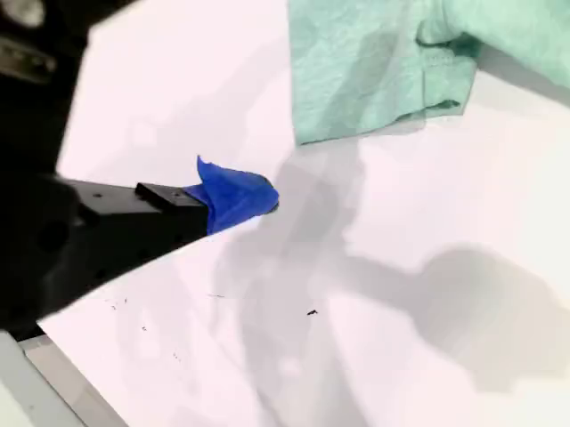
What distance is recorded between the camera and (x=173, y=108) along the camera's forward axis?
20.3cm

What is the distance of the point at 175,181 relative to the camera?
20.0cm

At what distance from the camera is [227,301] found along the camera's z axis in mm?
179

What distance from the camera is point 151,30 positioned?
0.21m

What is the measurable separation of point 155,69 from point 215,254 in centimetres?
12.1

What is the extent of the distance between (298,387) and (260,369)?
0.073ft

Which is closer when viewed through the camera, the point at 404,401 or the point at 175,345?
the point at 404,401

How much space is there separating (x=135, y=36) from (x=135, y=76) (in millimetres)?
24

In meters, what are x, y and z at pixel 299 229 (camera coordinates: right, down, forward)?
(0.005, 0.005, 0.152)

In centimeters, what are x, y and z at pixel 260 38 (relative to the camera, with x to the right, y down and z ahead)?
(-1.3, -8.5, 16.4)

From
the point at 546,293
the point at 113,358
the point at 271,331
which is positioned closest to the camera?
the point at 546,293

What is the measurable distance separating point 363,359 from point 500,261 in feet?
0.20

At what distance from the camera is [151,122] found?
0.21 meters

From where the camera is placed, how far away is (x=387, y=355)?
5.12 inches

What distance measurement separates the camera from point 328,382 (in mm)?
145

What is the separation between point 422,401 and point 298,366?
0.05 m

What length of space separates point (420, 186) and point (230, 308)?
110 mm

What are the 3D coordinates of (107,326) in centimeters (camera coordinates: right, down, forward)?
(-12.8, 7.7, 24.6)

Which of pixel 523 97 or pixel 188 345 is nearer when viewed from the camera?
pixel 523 97

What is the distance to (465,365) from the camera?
0.11 m

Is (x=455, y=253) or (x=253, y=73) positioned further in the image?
(x=253, y=73)

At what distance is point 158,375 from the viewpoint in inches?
8.46

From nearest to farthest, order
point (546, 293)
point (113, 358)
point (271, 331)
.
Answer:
1. point (546, 293)
2. point (271, 331)
3. point (113, 358)
